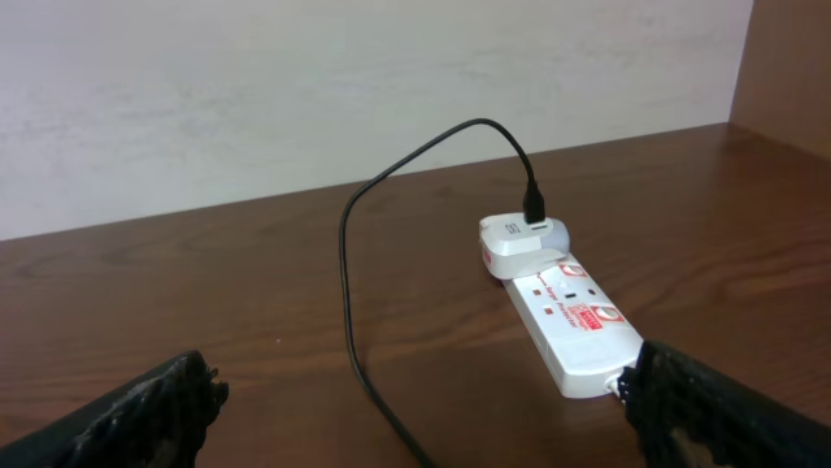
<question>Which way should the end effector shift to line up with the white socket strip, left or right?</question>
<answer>right</answer>
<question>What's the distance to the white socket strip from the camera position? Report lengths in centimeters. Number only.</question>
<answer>28.0</answer>
